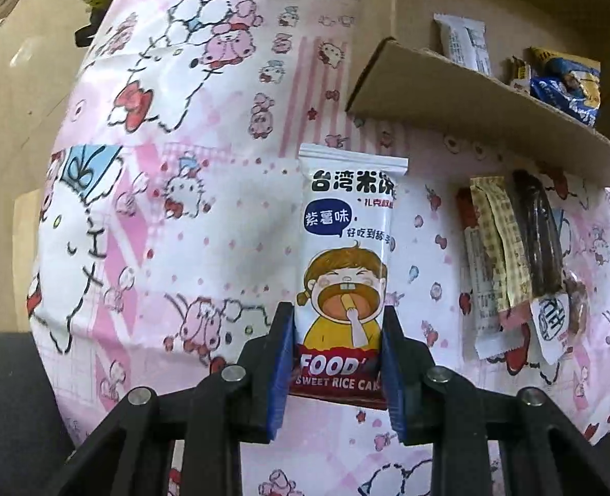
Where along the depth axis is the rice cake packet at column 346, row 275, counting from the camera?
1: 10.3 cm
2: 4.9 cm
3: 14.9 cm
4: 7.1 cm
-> 1
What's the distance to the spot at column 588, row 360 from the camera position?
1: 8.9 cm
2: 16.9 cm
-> 2
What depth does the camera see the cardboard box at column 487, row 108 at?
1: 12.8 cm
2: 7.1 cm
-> 1
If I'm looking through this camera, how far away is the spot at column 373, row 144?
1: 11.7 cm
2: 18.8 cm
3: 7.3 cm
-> 2
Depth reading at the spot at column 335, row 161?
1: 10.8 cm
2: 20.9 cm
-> 1
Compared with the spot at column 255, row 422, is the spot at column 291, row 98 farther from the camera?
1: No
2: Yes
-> 2
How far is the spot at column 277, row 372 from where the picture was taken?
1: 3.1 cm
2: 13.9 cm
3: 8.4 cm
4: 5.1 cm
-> 3
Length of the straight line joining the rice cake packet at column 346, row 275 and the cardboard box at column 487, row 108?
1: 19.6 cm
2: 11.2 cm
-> 2
